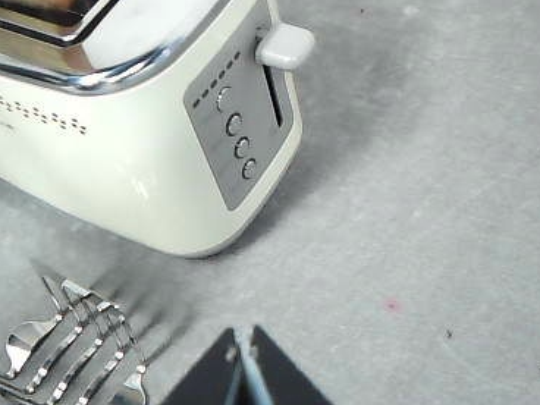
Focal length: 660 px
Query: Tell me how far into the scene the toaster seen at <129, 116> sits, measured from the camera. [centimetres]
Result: 32.1 cm.
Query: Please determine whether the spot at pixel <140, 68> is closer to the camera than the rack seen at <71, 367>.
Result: Yes.
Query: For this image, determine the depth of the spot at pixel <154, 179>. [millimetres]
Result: 361 mm.
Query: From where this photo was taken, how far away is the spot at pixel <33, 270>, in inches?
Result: 18.4 in.
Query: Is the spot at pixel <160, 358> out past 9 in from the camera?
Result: Yes.
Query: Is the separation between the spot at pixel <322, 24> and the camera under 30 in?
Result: Yes.
